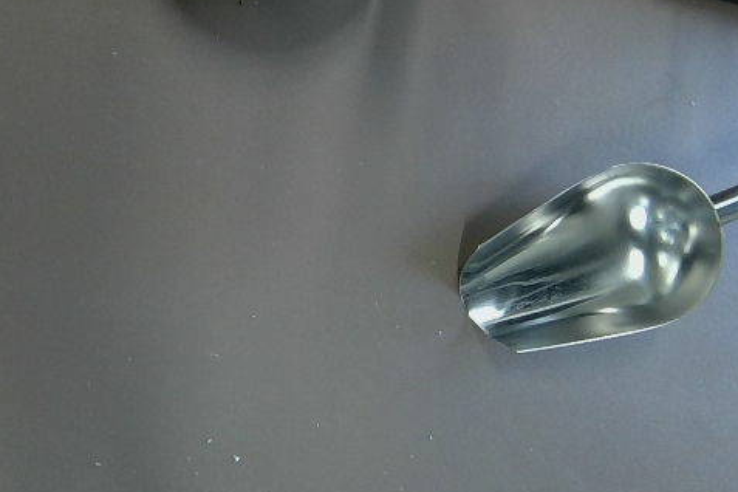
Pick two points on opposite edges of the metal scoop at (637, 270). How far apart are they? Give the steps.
Physical span ~ 9.5 cm
Edge pixels: (591, 177), (663, 322)
Span in the image = sqrt((663 - 591)**2 + (322 - 177)**2) = 162 px
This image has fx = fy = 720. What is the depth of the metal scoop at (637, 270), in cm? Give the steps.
Depth = focal length * physical span / span in the image = 720 * 9.5 / 162 = 42.2 cm
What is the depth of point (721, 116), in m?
0.463
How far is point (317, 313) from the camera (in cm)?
42.6
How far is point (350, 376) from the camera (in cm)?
42.7
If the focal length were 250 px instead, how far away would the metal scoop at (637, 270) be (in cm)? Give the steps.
Depth = focal length * physical span / span in the image = 250 * 9.5 / 162 = 14.7 cm
